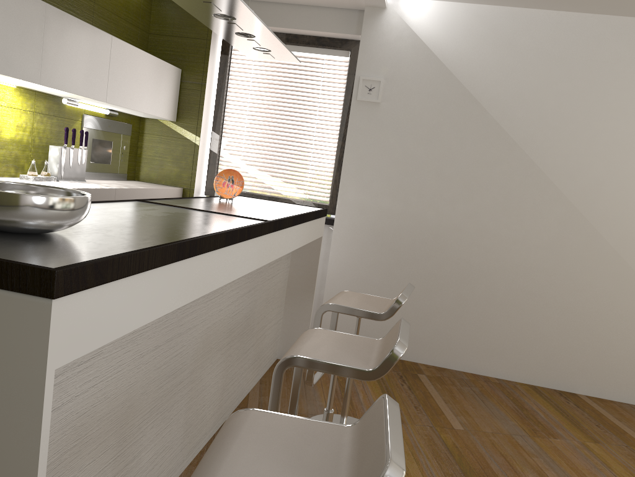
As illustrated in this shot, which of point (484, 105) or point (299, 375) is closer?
point (299, 375)

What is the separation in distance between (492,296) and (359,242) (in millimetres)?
1097

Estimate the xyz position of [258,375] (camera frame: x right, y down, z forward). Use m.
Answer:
(-0.38, 0.88, 3.53)

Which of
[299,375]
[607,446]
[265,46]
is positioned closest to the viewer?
[299,375]

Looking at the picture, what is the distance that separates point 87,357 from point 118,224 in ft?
1.35

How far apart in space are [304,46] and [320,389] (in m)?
2.77

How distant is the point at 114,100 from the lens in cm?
370

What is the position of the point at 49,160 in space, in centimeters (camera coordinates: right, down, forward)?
(-173, -50, 354)

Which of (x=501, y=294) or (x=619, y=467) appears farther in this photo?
(x=501, y=294)

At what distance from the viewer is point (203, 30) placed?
179 inches

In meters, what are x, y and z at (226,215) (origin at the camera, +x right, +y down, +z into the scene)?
(-0.40, -0.10, 2.44)

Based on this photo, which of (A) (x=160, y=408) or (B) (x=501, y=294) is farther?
(B) (x=501, y=294)

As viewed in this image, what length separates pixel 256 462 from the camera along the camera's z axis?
1.18 metres

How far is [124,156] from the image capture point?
454 cm

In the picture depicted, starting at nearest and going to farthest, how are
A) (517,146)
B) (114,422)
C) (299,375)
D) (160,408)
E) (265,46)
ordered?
(114,422), (160,408), (299,375), (265,46), (517,146)

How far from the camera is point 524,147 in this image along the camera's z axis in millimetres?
4076

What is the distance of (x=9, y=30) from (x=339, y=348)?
2.26 m

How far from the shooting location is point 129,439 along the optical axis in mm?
1852

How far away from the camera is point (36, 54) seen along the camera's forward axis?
2.92 m

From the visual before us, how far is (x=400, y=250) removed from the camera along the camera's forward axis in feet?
14.1

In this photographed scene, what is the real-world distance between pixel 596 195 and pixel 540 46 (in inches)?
45.5

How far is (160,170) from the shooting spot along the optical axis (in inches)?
186

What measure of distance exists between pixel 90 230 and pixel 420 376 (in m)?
3.08
